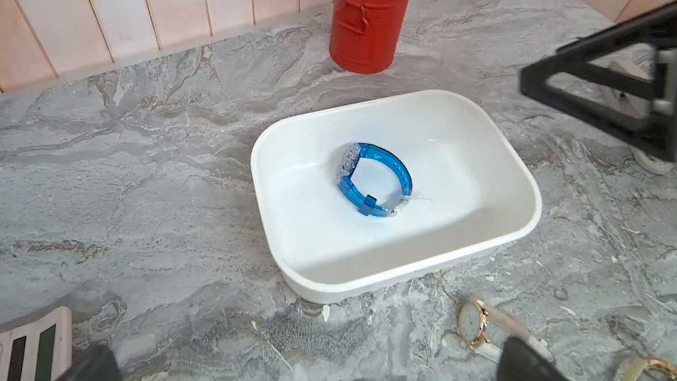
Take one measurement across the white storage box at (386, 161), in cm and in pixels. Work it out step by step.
Physical span ≈ 16.6 cm
Edges: (368, 101), (421, 274)
Apparent span = √((421 − 368)² + (274 − 101)²) = 181 px
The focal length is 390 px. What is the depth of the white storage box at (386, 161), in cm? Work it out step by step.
Depth = focal length × physical span ÷ apparent span = 390 × 16.6 ÷ 181 = 35.8 cm
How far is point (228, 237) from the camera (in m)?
0.367
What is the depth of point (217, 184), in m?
0.402
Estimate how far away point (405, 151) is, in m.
0.426
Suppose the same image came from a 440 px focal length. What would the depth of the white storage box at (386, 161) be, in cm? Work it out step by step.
Depth = focal length × physical span ÷ apparent span = 440 × 16.6 ÷ 181 = 40.4 cm
